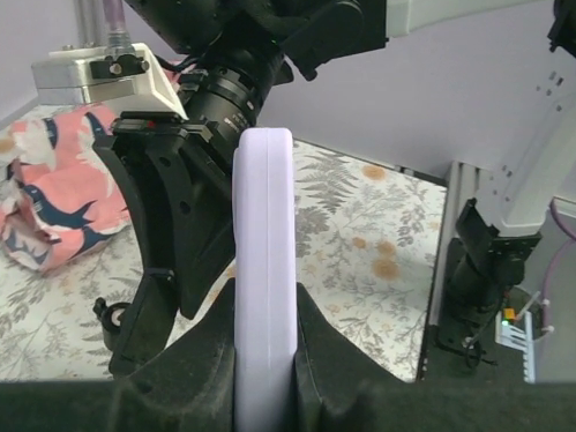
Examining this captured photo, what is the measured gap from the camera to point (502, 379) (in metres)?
0.576

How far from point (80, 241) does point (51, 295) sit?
0.230 feet

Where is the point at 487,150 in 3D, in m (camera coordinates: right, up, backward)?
(0.350, 0.114, -0.878)

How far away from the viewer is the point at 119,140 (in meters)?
0.305

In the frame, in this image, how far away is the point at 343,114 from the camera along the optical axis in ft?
3.002

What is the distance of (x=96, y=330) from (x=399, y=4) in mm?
451

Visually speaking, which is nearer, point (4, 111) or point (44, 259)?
point (44, 259)

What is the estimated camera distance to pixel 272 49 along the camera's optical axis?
0.349 meters

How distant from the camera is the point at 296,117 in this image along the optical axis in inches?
37.17

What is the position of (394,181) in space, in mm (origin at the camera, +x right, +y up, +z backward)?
(177, 57, -835)

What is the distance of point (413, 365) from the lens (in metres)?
0.581

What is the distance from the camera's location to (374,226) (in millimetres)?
746

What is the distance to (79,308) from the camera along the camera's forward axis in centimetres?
56.5

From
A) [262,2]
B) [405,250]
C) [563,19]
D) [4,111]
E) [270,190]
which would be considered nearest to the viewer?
[270,190]

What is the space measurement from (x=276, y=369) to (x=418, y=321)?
22.49 inches

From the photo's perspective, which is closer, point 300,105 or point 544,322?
point 544,322

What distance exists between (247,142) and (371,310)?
551mm

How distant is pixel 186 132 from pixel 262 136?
186mm

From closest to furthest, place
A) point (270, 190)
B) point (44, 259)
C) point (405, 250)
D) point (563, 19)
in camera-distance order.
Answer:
1. point (270, 190)
2. point (563, 19)
3. point (44, 259)
4. point (405, 250)

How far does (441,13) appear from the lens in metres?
0.347

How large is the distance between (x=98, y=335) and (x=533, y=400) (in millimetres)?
572

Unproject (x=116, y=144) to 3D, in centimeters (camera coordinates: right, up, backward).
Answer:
(-10.6, 4.4, -30.4)

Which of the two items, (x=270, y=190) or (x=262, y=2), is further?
(x=262, y=2)
